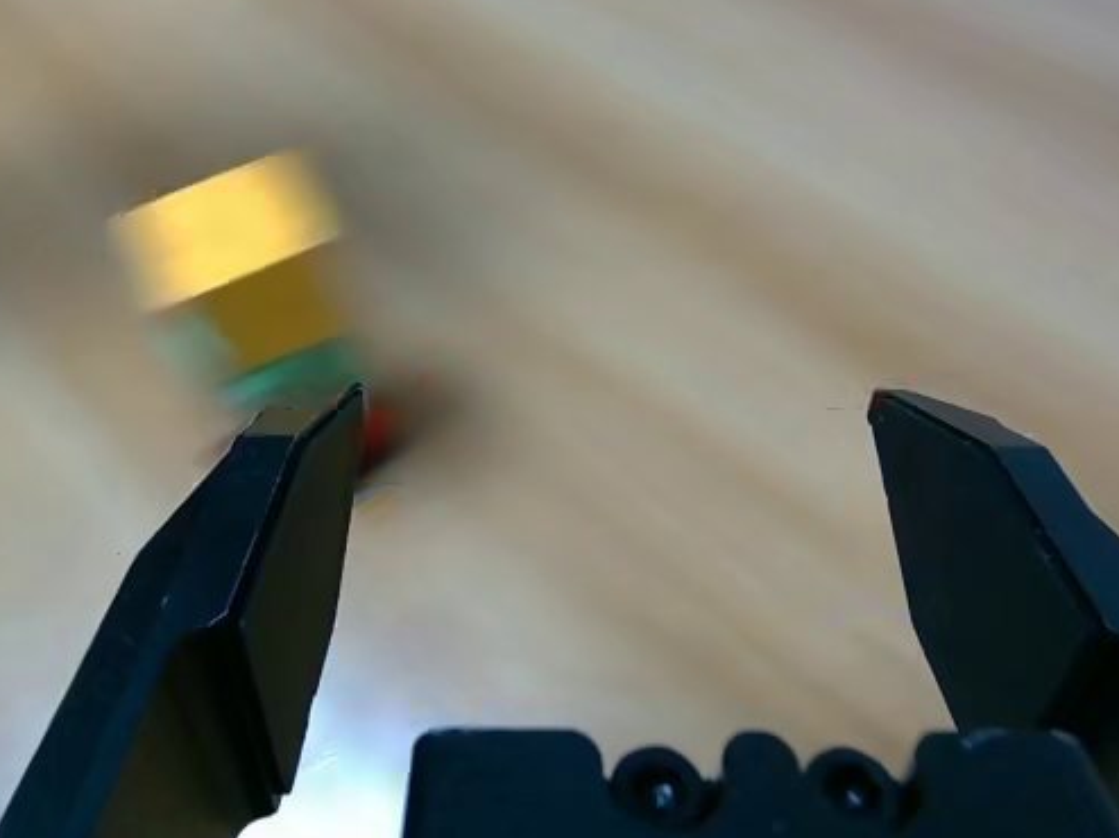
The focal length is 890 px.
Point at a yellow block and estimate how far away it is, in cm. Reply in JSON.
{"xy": [229, 250], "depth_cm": 23.9}
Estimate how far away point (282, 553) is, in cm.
9.2
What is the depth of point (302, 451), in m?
0.10
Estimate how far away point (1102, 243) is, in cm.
36.7
